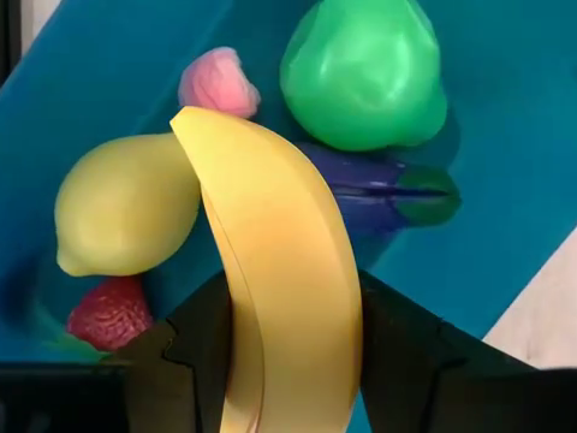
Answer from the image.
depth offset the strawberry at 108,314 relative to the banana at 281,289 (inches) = 1.8
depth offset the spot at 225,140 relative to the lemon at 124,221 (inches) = -0.9
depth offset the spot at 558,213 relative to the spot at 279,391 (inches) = 1.0
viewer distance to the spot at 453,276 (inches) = 4.7
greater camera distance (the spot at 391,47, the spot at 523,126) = spot at 523,126
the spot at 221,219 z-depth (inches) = 3.2
